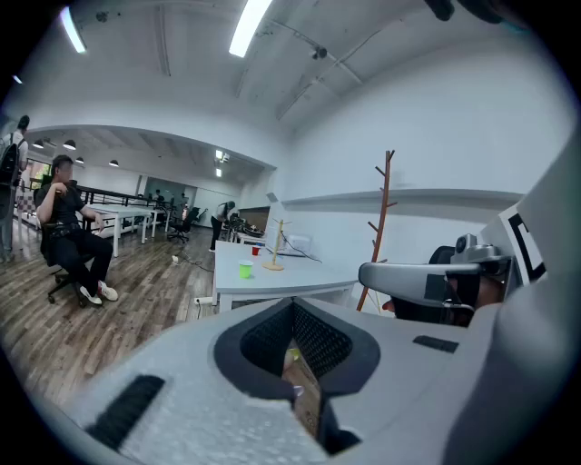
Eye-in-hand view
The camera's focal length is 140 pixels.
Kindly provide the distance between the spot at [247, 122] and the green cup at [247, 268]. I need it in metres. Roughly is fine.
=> about 2.7m
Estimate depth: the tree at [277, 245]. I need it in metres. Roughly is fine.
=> about 0.9m
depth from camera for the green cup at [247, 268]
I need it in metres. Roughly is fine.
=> about 0.6m
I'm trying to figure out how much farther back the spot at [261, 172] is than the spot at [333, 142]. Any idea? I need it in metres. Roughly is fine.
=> about 2.8m
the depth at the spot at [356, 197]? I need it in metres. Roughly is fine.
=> about 1.3m
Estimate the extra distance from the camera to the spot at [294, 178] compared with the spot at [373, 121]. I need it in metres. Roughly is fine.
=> about 1.2m
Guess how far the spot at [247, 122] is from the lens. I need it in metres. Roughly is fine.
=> about 2.1m
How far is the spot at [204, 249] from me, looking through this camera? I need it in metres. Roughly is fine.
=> about 3.3m
